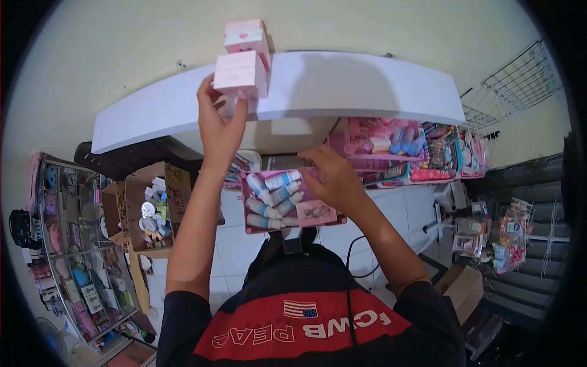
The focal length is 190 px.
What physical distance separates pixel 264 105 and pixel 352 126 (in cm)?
31.5

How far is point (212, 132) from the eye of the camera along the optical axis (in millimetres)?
273

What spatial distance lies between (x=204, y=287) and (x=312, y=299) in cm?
19.2

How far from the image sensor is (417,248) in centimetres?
130.3

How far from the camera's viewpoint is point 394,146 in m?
0.547

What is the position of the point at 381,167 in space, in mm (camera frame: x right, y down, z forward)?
(449, -60, 836)

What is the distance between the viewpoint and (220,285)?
1.226m

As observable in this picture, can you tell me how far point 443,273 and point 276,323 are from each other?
54.52 inches

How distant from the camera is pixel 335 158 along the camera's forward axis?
0.320m

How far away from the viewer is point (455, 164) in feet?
2.314

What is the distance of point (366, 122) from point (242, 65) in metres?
0.457

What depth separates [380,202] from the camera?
1.507 m

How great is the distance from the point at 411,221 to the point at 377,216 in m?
1.431

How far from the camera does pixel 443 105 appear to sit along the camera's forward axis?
0.312 m

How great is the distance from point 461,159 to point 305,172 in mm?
986

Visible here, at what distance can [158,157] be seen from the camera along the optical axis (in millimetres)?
722

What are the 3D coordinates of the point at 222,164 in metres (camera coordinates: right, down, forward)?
(-0.106, -0.024, 0.289)

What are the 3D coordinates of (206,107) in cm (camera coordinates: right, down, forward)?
(-13.0, -11.4, 26.1)
